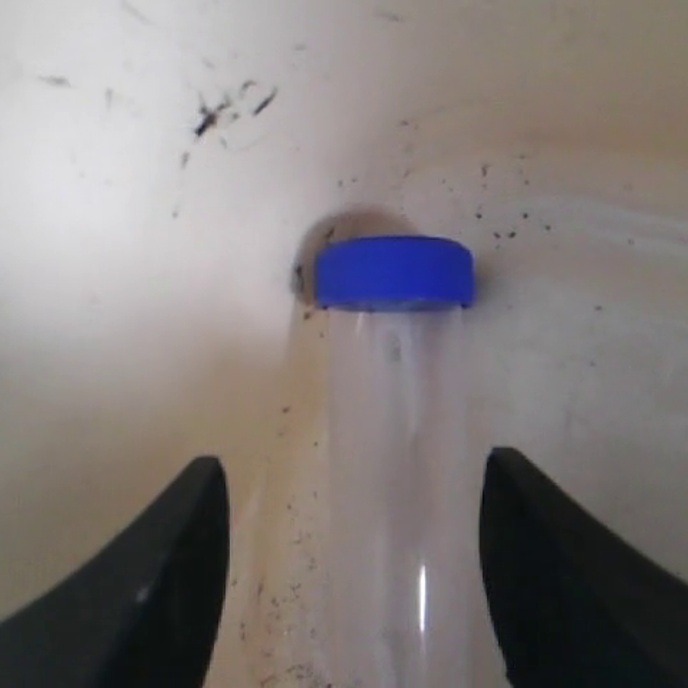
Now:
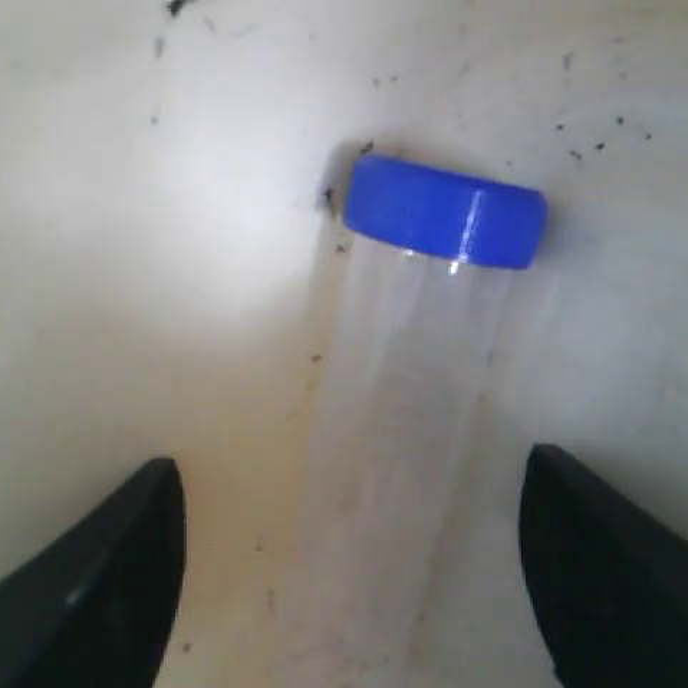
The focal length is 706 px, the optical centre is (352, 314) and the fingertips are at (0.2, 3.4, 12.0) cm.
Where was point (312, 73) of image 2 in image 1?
[293, 174]
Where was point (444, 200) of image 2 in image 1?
[406, 261]
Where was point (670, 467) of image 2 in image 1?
[583, 477]
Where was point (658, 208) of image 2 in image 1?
[563, 278]
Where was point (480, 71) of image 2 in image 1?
[418, 174]
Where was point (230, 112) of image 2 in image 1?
[230, 204]
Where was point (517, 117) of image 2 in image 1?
[447, 210]
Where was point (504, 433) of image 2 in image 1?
[464, 449]
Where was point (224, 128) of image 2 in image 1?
[224, 216]
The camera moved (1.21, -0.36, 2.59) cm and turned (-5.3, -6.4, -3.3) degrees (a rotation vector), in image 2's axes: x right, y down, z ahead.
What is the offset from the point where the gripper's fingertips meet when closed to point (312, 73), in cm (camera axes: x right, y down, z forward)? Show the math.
Match in image 1: (293, 174)
Lens distortion: small
Corrected for the turn = (293, 174) rotated by (5.3, 6.4, 3.3) degrees = (382, 104)
Shift in x = 382 − 312 = 70 px
Pixels from centre = 382 − 352 = 30 px
Depth = (focal length × move right − pixels from centre × move ahead) / shift = (706 × 1.21 − 30 × 2.59) / 70 = (854.26 − 77.7) / 70 = 776.56 / 70 = 11.1 cm
Right of the camera = (x − centre x) × depth / focal length = (312 − 352) × 11.1 / 706 = -0.6 cm
Down from the camera = (y − centre y) × depth / focal length = (73 − 314) × 11.1 / 706 = -3.8 cm
From the fingertips = (right, down, depth) − fingertips = (-0.6, -3.8, 11.1) − (0.2, 3.4, 12.0) = (-0.8, -7.2, -0.9) cm
Between the fingers? no
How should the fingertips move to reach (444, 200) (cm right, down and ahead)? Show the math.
Match in image 1: (406, 261)
Lens distortion: small
Corrected for the turn = (406, 261) rotated by (5.3, 6.4, 3.3) degrees = (492, 199)
Shift in x = 492 − 444 = 48 px
Pixels from centre = 492 − 352 = 140 px
Depth = (focal length × move right − pixels from centre × move ahead) / shift = (706 × 1.21 − 140 × 2.59) / 48 = (854.26 − 362.6) / 48 = 491.66 / 48 = 10.2 cm
Right of the camera = (x − centre x) × depth / focal length = (444 − 352) × 10.2 / 706 = 1.3 cm
Down from the camera = (y − centre y) × depth / focal length = (200 − 314) × 10.2 / 706 = -1.6 cm
From the fingertips = (right, down, depth) − fingertips = (1.3, -1.6, 10.2) − (0.2, 3.4, 12.0) = (1.1, -5.0, -1.8) cm
Between the fingers? no
